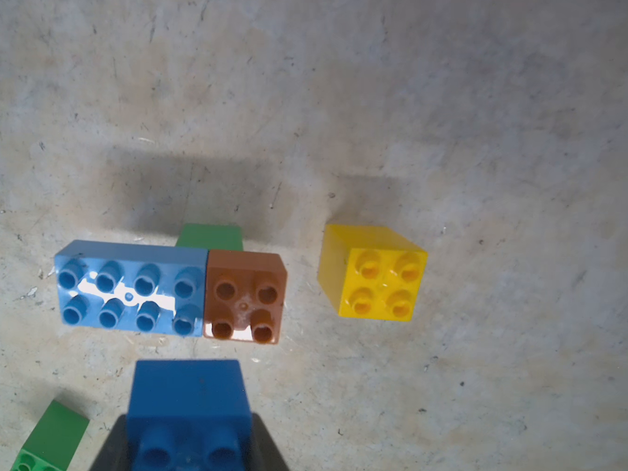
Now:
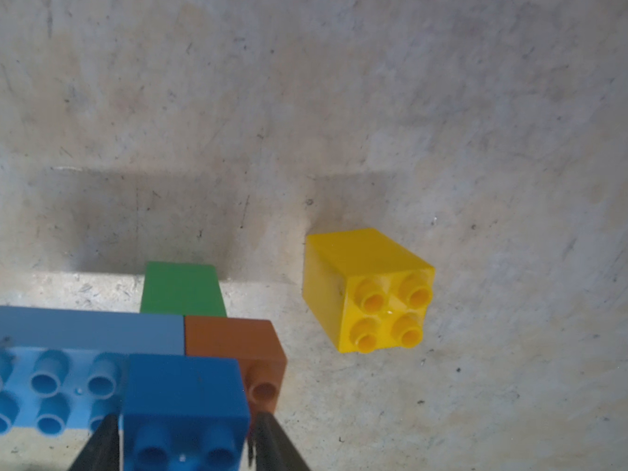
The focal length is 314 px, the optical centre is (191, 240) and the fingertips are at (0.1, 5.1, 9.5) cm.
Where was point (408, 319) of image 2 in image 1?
[400, 294]
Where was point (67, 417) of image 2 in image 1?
[120, 314]
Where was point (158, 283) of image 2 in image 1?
[194, 232]
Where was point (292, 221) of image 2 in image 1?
[315, 209]
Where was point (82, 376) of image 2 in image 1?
[131, 279]
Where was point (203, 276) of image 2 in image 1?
[231, 231]
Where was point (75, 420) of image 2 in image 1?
[125, 320]
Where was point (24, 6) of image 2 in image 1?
[137, 19]
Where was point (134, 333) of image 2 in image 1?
[170, 255]
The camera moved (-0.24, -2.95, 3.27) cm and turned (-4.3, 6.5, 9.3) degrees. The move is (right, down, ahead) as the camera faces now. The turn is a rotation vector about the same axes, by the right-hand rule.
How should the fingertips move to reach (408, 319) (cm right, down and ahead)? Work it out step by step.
Same point in image 1: (400, 294)
Lens distortion: small
With the camera's turn undone = (400, 294) rotated by (4.3, -6.5, -9.3) degrees = (355, 238)
Shift in y = 238 - 319 = -81 px
Pixels from centre = 238 - 240 = -2 px
Depth = (focal length * move down - pixels from centre * move ahead) / shift = (314 * (-2.95) - (-2) * 3.27) / (-81) = (-926.3 - (-6.54)) / (-81) = -919.76 / (-81) = 11.4 cm
Right of the camera ~ 7.9 cm
Down from the camera ~ 2.6 cm
Offset = (right, down, depth) - fingertips = (7.9, 2.6, 11.4) - (0.1, 5.1, 9.5) = (7.8, -2.5, 1.9) cm
Between the fingers? no
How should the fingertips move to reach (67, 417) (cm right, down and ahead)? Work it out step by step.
Same point in image 1: (120, 314)
Lens distortion: small
With the camera's turn undone = (120, 314) rotated by (4.3, -6.5, -9.3) degrees = (94, 305)
Shift in y = 305 - 417 = -112 px
Pixels from centre = 305 - 240 = 65 px
Depth = (focal length * move down - pixels from centre * move ahead) / shift = (314 * (-2.95) - 65 * 3.27) / (-112) = (-926.3 - 212.55) / (-112) = -1138.85 / (-112) = 10.2 cm
Right of the camera ~ -4.0 cm
Down from the camera ~ 5.3 cm
Offset = (right, down, depth) - fingertips = (-4.0, 5.3, 10.2) - (0.1, 5.1, 9.5) = (-4.1, 0.2, 0.7) cm
Between the fingers? maybe
